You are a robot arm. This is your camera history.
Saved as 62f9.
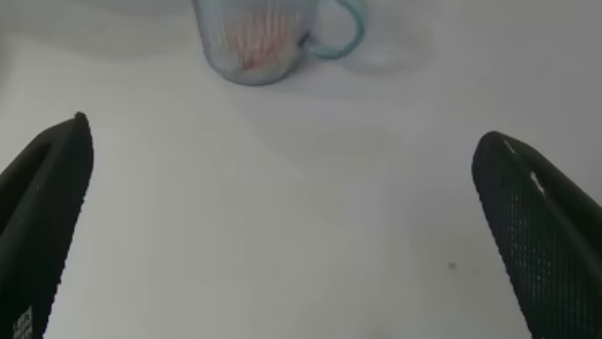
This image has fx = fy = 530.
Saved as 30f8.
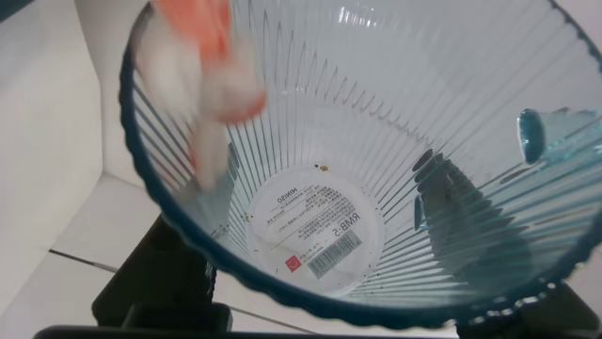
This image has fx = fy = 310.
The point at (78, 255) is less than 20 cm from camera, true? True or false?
False.
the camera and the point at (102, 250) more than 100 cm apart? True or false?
False.
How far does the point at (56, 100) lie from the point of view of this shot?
29.1 cm.
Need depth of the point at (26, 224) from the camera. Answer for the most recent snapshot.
35.0 cm.
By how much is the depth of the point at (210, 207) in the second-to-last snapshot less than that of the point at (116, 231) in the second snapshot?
19.1 cm.
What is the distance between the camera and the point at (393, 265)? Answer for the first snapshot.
33.0 cm.
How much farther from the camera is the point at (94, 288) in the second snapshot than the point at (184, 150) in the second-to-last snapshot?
13.3 cm.
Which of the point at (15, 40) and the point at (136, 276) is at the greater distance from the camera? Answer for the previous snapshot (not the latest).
The point at (15, 40).
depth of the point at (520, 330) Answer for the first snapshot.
32.6 cm.
